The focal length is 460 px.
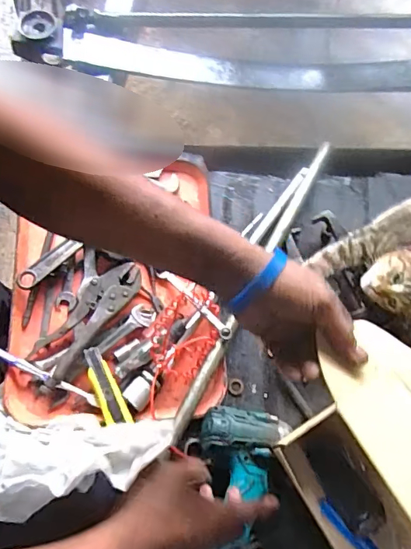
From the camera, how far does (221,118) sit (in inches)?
64.27

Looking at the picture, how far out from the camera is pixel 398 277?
24.63 inches

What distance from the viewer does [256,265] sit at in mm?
384

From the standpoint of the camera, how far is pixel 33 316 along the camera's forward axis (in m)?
0.653

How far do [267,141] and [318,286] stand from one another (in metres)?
1.374

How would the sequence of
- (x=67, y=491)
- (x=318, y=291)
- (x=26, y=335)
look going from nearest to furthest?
(x=318, y=291) → (x=67, y=491) → (x=26, y=335)

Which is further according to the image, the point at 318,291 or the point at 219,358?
the point at 219,358

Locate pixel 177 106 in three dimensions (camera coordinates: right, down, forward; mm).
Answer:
(-103, -608, 1628)

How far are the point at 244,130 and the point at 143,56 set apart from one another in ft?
2.741

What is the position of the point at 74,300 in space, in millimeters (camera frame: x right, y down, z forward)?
(-193, 37, 671)

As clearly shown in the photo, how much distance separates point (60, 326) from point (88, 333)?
0.050 metres

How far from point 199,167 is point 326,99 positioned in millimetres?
961

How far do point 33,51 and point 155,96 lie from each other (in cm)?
82.4

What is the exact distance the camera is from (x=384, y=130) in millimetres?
1597

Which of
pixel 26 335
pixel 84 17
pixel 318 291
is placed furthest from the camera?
pixel 84 17

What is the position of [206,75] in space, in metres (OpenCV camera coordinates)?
(0.000, -0.392, 0.884)

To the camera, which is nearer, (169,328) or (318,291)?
(318,291)

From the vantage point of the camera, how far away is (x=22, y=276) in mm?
642

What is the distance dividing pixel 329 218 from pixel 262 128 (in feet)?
3.275

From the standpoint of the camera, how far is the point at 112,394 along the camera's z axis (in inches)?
24.50

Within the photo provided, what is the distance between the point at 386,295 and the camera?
630 millimetres

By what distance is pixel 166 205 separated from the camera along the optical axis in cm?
37.3

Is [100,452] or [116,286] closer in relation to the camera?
[100,452]
